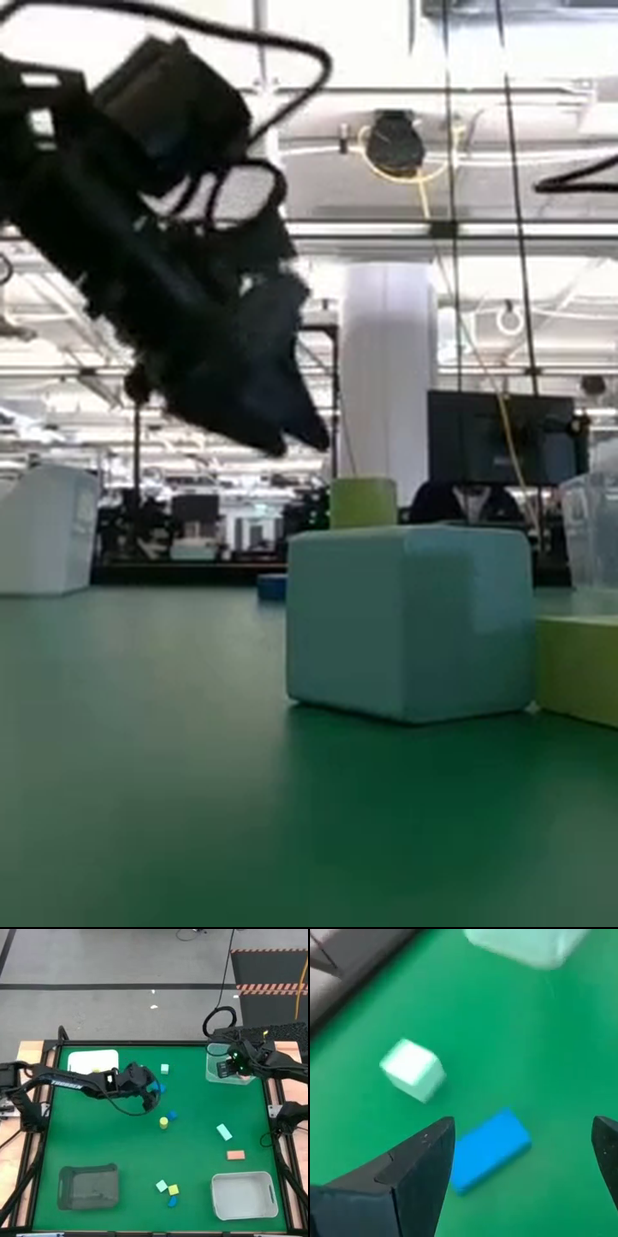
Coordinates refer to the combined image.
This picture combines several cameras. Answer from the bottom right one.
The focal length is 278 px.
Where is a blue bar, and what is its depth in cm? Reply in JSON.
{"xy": [489, 1149], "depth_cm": 18.5}
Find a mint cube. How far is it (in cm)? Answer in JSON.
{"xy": [412, 1069], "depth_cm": 19.8}
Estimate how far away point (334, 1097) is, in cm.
22.6
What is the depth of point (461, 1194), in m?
0.183
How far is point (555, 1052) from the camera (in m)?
0.235
